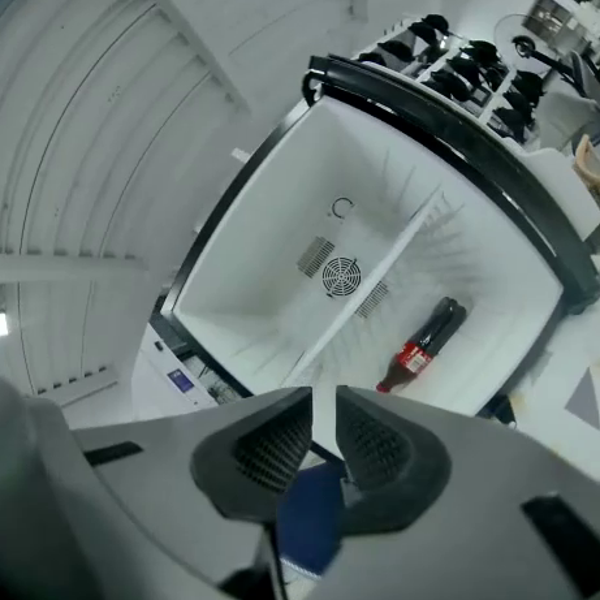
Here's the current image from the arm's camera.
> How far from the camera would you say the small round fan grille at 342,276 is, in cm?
Maybe 40.1 cm.
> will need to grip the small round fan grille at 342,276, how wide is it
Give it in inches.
Maybe 3.2 in.
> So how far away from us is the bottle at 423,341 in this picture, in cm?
That's 34.3 cm.
